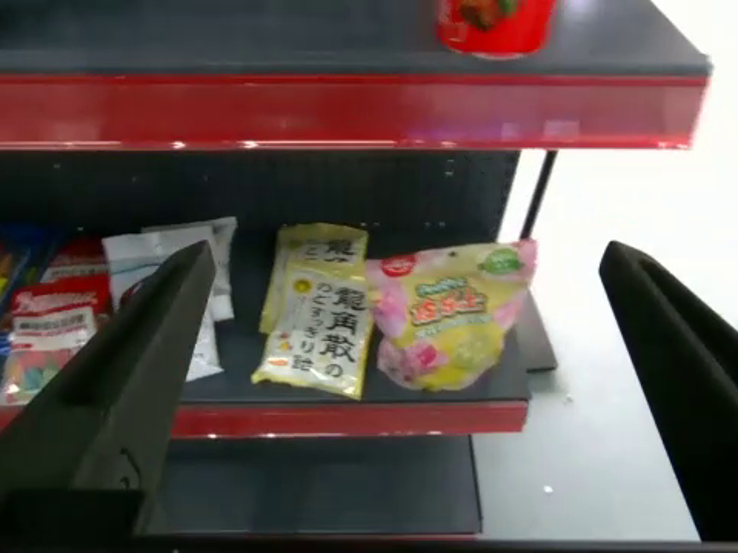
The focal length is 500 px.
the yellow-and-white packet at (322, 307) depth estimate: 66.6 cm
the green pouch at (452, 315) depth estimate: 54.3 cm
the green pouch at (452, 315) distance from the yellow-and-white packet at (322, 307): 19.5 cm
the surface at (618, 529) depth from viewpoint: 99.8 cm
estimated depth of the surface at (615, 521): 100.0 cm
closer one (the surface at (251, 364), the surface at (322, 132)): the surface at (322, 132)
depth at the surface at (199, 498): 90.1 cm
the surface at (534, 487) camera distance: 103.8 cm
